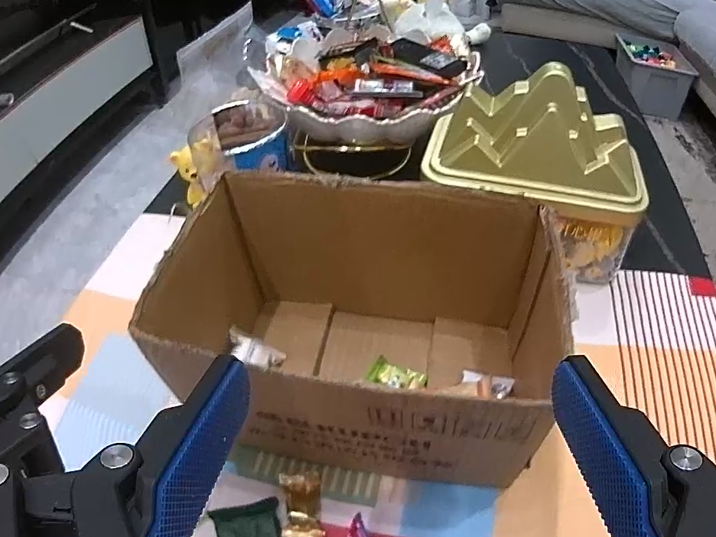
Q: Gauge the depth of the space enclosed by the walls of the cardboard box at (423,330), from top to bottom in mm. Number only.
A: 137
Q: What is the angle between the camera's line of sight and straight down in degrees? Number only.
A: 44
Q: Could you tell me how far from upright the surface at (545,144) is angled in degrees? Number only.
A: 21
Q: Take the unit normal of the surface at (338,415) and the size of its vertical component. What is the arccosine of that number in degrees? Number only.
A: 88
